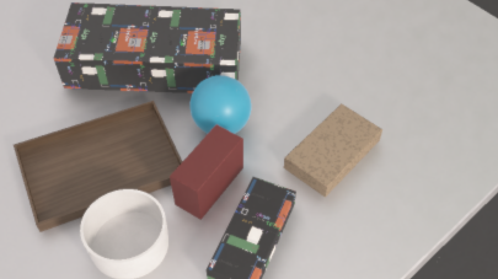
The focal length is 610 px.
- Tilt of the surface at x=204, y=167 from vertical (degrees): 90
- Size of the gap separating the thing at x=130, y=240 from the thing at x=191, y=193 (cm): 2.2
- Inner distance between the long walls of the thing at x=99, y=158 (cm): 10.3
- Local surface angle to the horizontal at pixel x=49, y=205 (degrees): 0
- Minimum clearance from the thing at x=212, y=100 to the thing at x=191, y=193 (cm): 0.8
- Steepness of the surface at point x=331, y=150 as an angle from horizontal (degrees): 0
